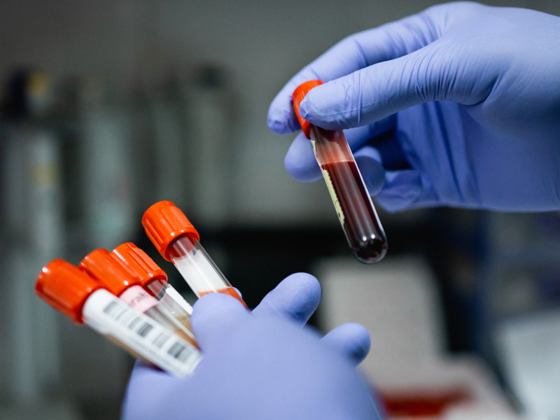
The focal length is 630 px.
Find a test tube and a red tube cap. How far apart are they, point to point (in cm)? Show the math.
Test tube: pixel (345, 185), depth ~ 23.6 cm
Red tube cap: pixel (65, 288), depth ~ 22.4 cm
Gap in the image plane ~ 10.7 cm
Depth gap = 23.6 - 22.4 = 1.2 cm
Distance = sqrt(gap in the image plane**2 + depth gap**2) = sqrt(10.7**2 + 1.2**2) = 10.8 cm
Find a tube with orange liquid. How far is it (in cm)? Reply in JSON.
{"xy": [113, 318], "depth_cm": 21.7}
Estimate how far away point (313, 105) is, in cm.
26.0
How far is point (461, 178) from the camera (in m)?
0.319
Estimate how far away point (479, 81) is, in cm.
26.0
